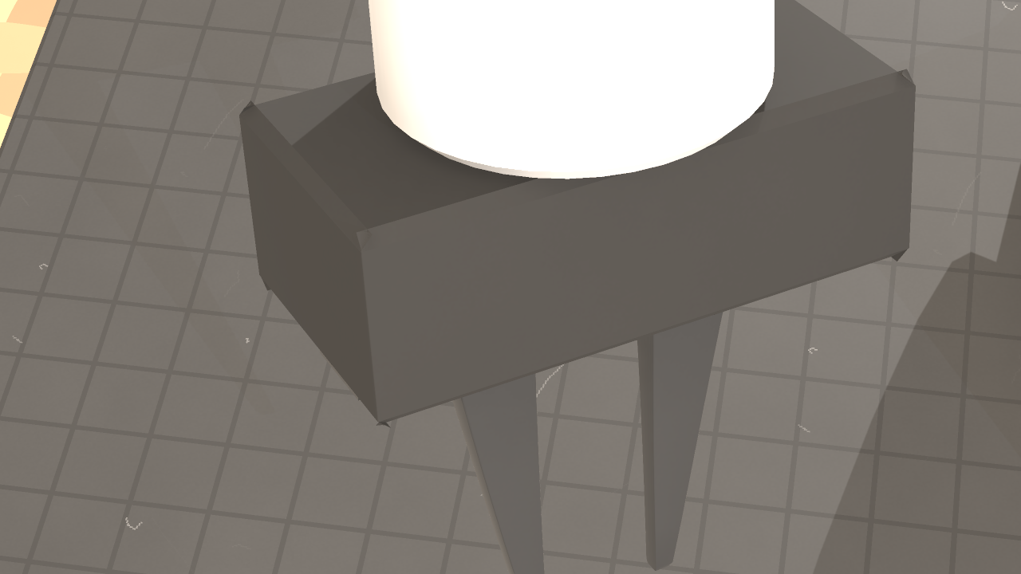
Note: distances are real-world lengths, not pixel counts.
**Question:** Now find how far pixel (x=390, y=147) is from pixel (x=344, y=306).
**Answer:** A straight line from pixel (x=344, y=306) to pixel (x=390, y=147) would be 2.8 centimeters long.

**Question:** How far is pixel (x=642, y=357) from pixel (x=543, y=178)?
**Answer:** A straight line from pixel (x=642, y=357) to pixel (x=543, y=178) would be 7.2 centimeters long.

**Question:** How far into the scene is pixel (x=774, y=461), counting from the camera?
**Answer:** The scene depth at pixel (x=774, y=461) is 59.9 centimeters.

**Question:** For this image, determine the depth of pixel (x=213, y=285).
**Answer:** The range from the camera to pixel (x=213, y=285) is 63.9 centimeters.

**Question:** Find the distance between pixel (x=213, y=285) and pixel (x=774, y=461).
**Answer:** A string stretched from pixel (x=213, y=285) to pixel (x=774, y=461) would measure 15.2 centimeters.

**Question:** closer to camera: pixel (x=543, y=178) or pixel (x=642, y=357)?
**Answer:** Of pixel (x=642, y=357) and pixel (x=543, y=178), the one nearer the lens is pixel (x=543, y=178).

